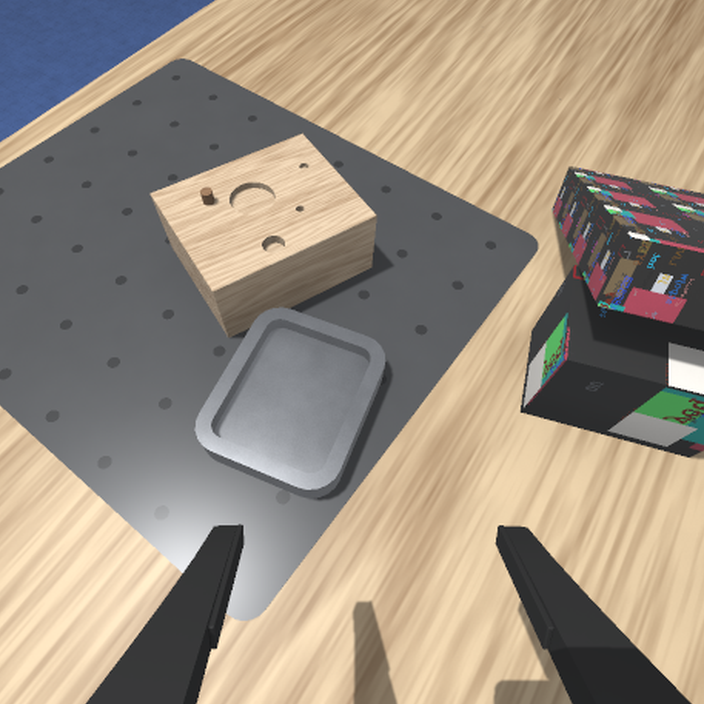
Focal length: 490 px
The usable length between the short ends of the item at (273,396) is 8.3 centimeters.
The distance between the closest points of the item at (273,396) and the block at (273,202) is 0.6 centimeters.
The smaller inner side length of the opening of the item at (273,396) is 6.7 centimeters.
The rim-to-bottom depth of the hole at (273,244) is 0.6 centimeters.
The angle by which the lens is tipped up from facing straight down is 31 deg.
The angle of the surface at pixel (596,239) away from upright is 0 deg.
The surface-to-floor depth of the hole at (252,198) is 0.5 centimeters.
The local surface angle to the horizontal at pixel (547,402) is 90 deg.
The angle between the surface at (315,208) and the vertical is 90 deg.
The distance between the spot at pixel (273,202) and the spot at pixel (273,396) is 12.5 centimeters.
